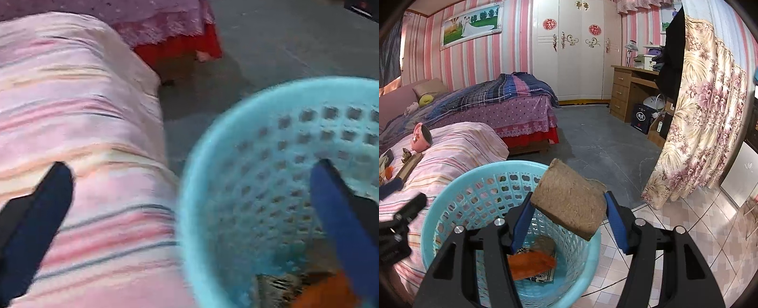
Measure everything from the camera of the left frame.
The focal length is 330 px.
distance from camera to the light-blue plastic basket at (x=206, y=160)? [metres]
Estimated at 0.207 metres.
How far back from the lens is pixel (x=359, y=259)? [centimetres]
About 7.3 centimetres from the camera.
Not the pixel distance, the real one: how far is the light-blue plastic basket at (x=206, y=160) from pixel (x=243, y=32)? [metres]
Just about 1.392 metres.
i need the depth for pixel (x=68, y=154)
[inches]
Estimated at 8.9 inches.
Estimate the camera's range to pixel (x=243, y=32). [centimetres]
Roughly 145.8 centimetres.
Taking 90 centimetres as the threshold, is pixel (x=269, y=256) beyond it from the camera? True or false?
False.
